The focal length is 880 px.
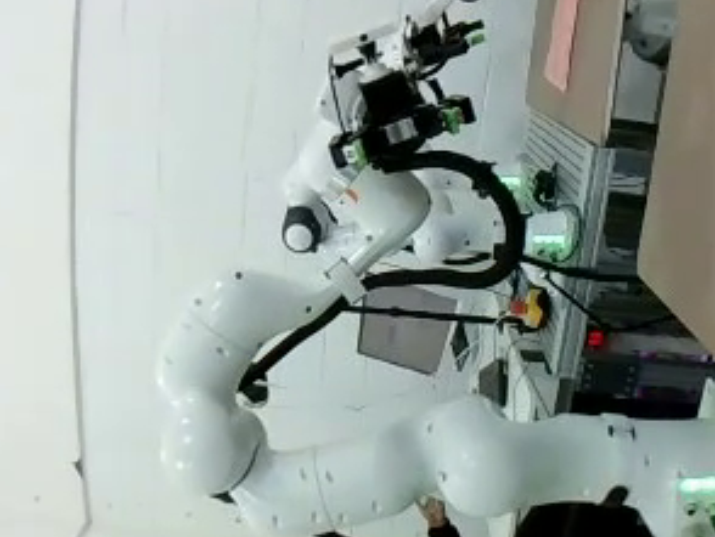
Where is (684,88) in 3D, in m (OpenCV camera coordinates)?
(0.387, -0.222, 0.978)

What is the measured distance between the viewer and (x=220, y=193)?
11.810ft

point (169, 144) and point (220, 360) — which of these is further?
point (169, 144)

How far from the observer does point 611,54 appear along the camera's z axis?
1931mm

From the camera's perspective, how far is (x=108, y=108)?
3.489 m

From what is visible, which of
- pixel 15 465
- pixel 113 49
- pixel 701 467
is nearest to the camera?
pixel 701 467

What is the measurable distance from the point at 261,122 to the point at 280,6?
0.485 m

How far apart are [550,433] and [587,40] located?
4.718 ft

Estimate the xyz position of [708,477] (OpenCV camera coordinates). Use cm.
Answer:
(42.9, 25.3, 98.0)

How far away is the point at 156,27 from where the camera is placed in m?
3.418

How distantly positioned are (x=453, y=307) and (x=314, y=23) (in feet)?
4.379

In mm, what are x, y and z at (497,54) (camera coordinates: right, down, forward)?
(576, -911, 3566)

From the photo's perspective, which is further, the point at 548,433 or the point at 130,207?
the point at 130,207

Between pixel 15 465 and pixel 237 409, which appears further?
pixel 15 465

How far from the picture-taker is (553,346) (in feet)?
7.321

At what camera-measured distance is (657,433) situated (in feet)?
3.341

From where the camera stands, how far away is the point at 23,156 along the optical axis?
138.04 inches

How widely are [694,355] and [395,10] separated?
190.0 centimetres

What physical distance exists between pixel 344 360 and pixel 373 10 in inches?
57.11

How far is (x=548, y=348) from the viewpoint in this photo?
2268 millimetres

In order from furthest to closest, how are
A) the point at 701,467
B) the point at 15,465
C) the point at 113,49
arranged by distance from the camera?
1. the point at 15,465
2. the point at 113,49
3. the point at 701,467

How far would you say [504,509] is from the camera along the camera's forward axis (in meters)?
0.967

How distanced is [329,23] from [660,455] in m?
2.780
